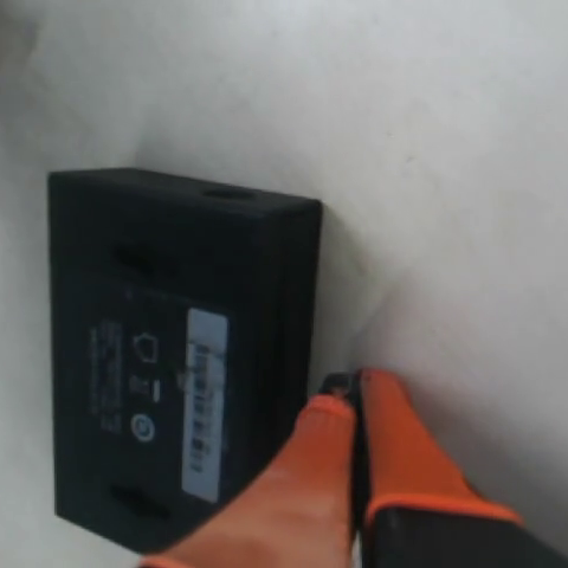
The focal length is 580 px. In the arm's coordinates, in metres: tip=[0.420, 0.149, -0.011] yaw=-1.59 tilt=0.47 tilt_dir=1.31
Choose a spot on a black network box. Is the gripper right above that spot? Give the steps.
Black network box: at (165, 355)
Where the gripper would land: (373, 402)
Offset right in the picture ≈ -0.031 m
Offset up in the picture ≈ 0.014 m
Picture right, in the arm's axes = (cos(yaw), sin(yaw)) = (cos(-1.59), sin(-1.59)) = (-0.019, -1.000)
Picture up, in the arm's axes = (-sin(yaw), cos(yaw)) = (1.000, -0.019)
Move = offset right × picture right + offset up × picture up = -0.031 × (-0.019, -1.000) + 0.014 × (1.000, -0.019) = (0.015, 0.031) m
Target = tip + move = (0.420, 0.149) + (0.015, 0.031) = (0.435, 0.180) m
Length of the move = √(0.015² + 0.031²) = 0.034 m
Lined up (within 0.02 m)? 0.034 ≥ 0.02, so no
